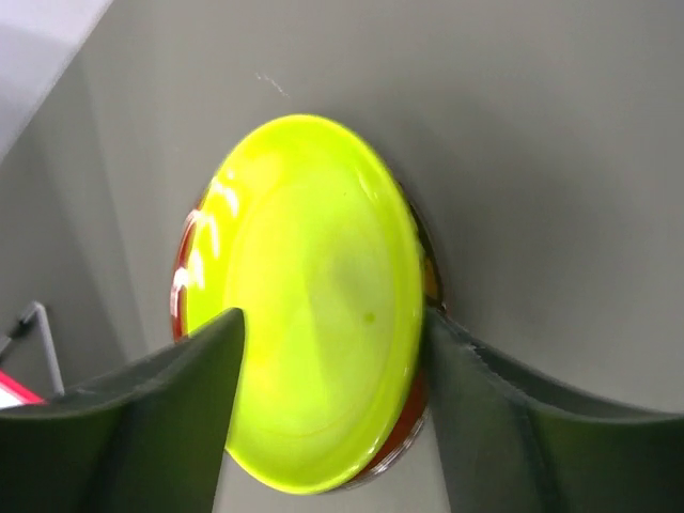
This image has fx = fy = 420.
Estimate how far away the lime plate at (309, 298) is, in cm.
17.1
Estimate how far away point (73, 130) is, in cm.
33.8
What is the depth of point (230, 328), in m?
0.125
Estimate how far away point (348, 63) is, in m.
0.193
